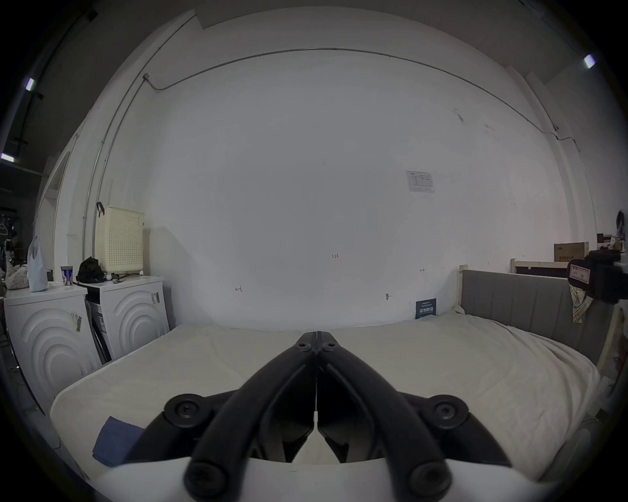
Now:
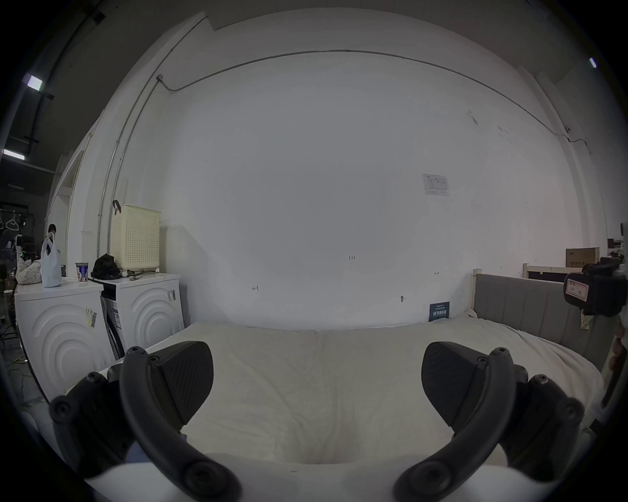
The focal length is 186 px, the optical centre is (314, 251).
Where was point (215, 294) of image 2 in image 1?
[199, 296]
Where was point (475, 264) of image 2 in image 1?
[461, 260]
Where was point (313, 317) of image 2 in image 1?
[298, 317]
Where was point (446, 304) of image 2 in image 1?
[433, 301]
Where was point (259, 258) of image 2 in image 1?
[242, 258]
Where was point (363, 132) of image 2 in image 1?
[346, 130]
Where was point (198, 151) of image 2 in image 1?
[181, 151]
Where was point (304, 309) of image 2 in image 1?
[287, 309]
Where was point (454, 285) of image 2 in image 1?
[440, 281]
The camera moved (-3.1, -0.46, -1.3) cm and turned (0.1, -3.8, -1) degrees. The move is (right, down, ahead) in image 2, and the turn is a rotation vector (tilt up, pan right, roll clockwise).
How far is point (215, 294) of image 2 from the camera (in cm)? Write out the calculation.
Match in image 1: (199, 296)
Lens distortion: too large to triangulate
Depth ≈ 123.3 cm
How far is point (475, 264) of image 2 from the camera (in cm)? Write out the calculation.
Match in image 1: (461, 260)
Lens distortion: too large to triangulate
Depth ≈ 108.4 cm
